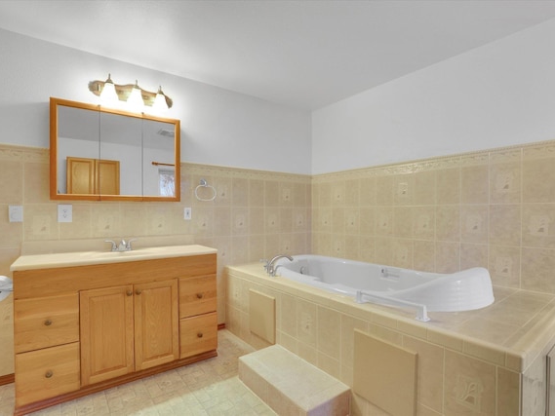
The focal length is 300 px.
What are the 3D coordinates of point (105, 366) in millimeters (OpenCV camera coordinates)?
(-1056, 983, 1906)

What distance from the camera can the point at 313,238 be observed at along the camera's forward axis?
3544 millimetres

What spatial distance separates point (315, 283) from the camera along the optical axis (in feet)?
6.75

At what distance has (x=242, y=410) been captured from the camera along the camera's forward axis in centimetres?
170

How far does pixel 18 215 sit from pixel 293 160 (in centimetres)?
240

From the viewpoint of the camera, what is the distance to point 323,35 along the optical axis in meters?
2.02

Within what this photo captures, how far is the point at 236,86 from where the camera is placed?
2859 mm

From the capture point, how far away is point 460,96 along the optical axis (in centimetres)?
221

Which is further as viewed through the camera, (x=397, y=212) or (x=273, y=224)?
(x=273, y=224)

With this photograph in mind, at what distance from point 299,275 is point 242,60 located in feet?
5.66

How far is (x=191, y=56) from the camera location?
7.58 ft

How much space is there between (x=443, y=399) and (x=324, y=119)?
2840 mm

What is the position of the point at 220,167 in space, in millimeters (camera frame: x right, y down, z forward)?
(-532, -389, 2885)

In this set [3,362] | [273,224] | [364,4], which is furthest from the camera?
[273,224]

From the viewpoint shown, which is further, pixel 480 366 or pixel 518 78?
pixel 518 78

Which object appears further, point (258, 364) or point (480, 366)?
point (258, 364)

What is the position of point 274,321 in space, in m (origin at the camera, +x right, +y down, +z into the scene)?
(-0.02, 0.83, 2.20)

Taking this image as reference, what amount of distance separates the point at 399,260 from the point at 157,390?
2.07 meters

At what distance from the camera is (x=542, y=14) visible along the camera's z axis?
1.73 m

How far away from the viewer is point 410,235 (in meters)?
2.52

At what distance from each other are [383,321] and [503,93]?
1767 mm

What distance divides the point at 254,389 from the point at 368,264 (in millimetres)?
1462

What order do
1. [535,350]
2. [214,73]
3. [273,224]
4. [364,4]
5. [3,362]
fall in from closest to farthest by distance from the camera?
[535,350]
[364,4]
[3,362]
[214,73]
[273,224]
